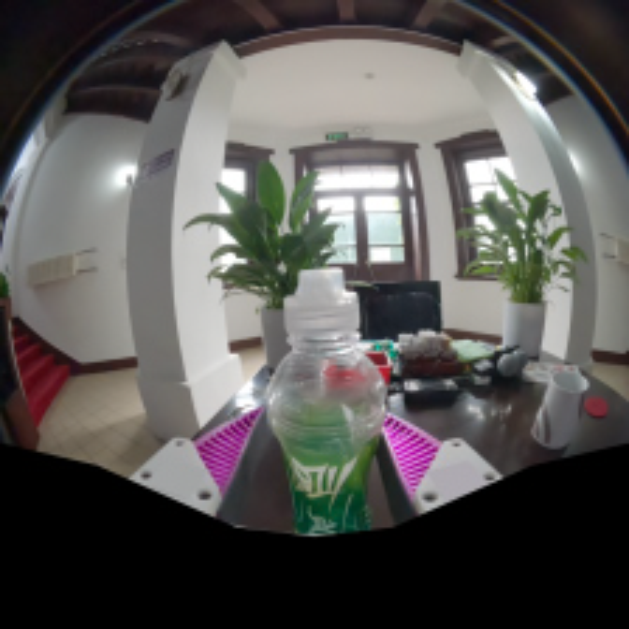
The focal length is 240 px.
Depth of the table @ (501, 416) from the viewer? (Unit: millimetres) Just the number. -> 290
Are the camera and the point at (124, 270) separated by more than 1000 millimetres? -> yep
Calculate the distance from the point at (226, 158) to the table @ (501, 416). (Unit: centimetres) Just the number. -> 425.9
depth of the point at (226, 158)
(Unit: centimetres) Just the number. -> 314.3
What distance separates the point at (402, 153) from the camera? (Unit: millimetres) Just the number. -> 3017
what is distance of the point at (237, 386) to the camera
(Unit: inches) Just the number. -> 63.7
